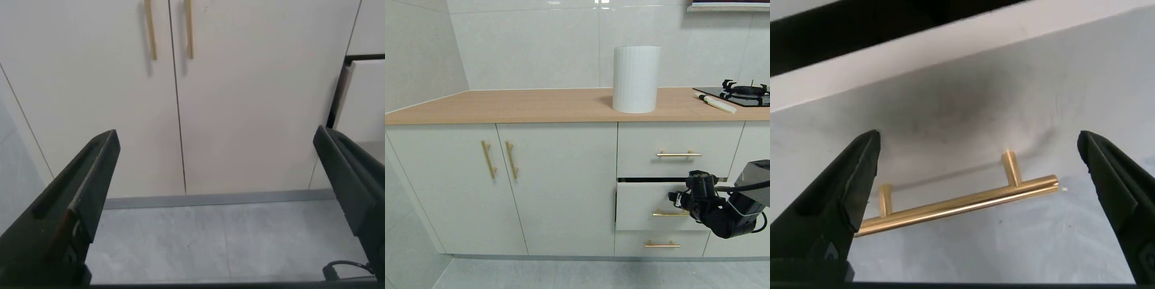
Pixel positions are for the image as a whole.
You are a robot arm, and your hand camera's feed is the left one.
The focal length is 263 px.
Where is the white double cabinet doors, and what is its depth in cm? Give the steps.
Position in the image: (248, 96)
Edge pixels: (17, 98), (331, 98)
Size in the image = 331 − 17 = 314 px
Actual size ≈ 77.6 cm
Depth = focal length × actual size / size in the image = 263 × 77.6 / 314 = 65.0 cm
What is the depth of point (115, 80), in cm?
61.1
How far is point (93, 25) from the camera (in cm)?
53.5
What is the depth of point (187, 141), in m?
0.731
